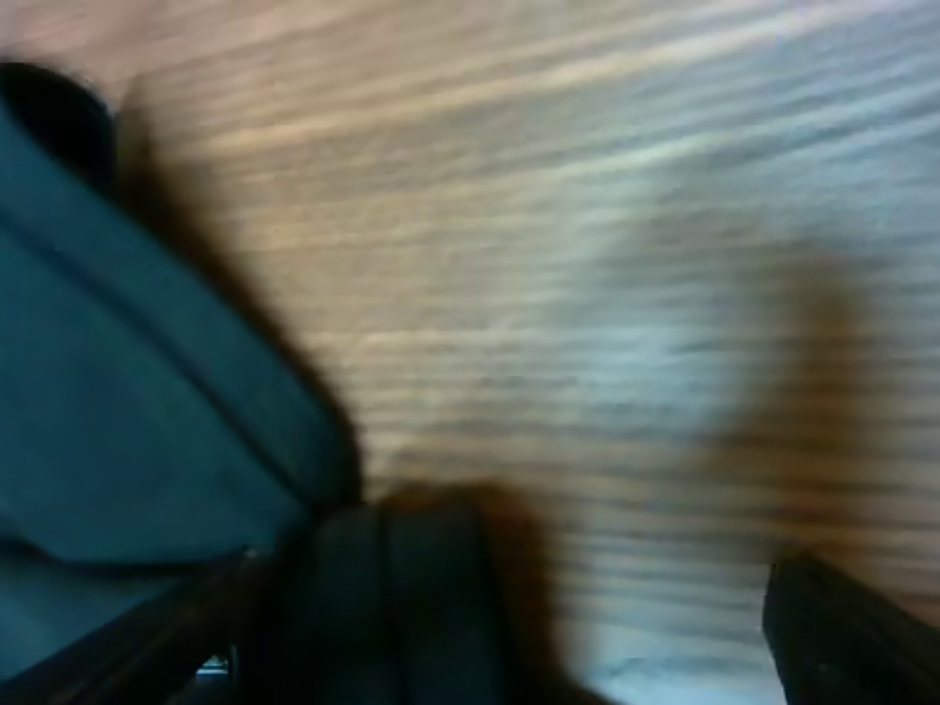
Input: Does the TCP fall short of the black fabric seen at (122, 447) after 5.5 cm along its heading? Write 1 for yes and 0 for no.
Output: 0
Input: I need to line up with the black fabric seen at (122, 447). How far sideways in centimeters?
Output: 8 cm left, roughly.
